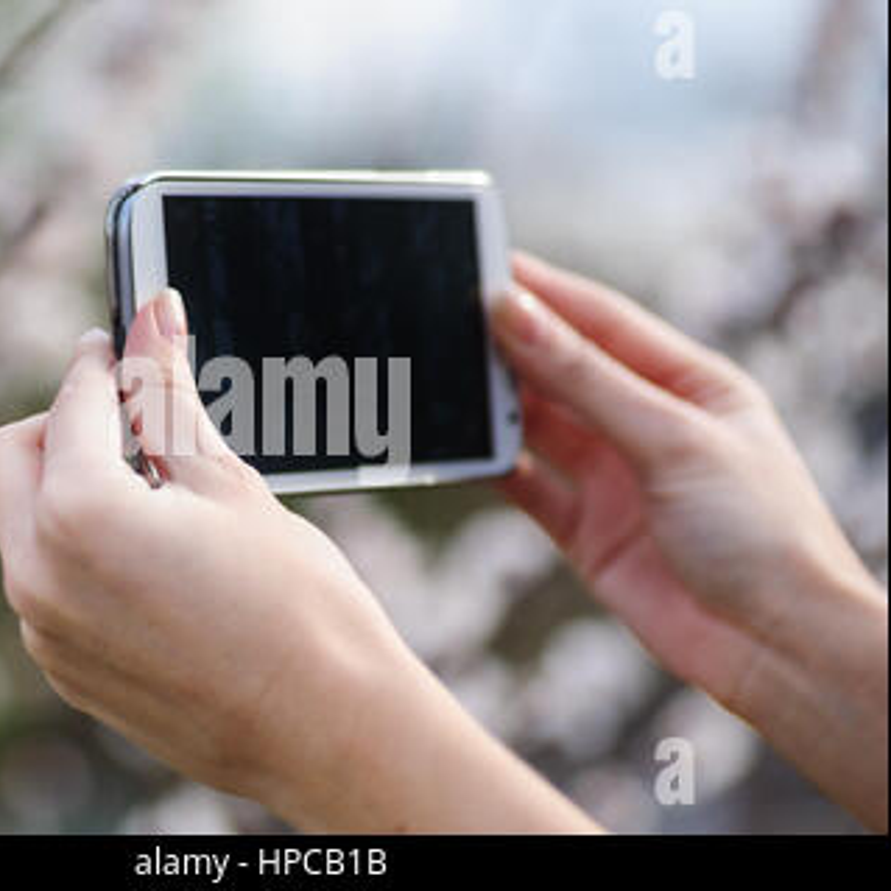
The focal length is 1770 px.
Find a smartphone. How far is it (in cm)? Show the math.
Position in the image: (330, 317)
Edges: (113, 199), (520, 423)
Span in the image = √((520 - 113)² + (423 - 199)²) = 465 px
Physical span ≈ 16.2 cm
Depth = focal length · physical span / span in the image = 1770 · 16.2 / 465 = 61.7 cm
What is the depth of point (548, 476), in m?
0.716
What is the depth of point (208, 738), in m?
0.479
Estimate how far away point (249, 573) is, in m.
0.470
